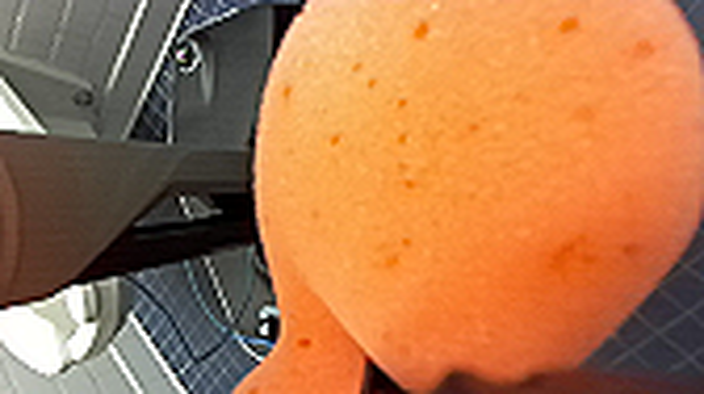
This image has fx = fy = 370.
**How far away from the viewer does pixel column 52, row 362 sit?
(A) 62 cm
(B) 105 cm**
(A) 62 cm

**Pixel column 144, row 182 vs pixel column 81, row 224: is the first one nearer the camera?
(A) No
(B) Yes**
(A) No

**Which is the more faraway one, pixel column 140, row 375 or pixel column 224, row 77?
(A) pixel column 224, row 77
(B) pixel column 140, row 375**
(B) pixel column 140, row 375

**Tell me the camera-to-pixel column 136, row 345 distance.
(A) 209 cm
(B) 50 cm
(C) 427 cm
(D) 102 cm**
(D) 102 cm

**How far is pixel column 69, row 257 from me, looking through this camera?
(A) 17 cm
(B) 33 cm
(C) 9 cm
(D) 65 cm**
(A) 17 cm

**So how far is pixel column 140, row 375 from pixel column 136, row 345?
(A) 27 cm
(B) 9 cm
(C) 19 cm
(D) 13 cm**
(B) 9 cm

